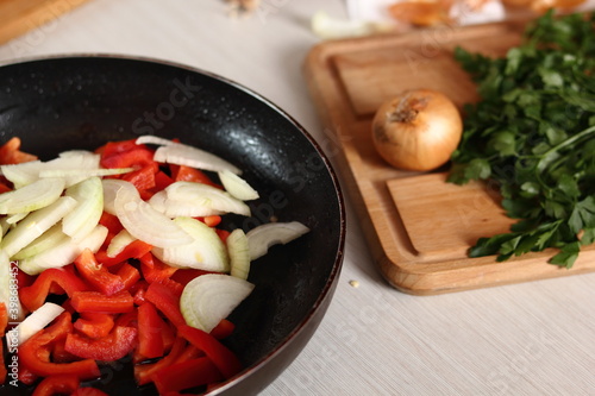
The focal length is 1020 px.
How far is the onion slice at (187, 155) from me, looking through this camera? 65.0 centimeters
Identify whichever of the red bell pepper slice at (43, 352) and point (131, 0) lies farther from the camera. Point (131, 0)
What's the depth of the whole onion at (417, 130) in this frame? 66.3 centimeters
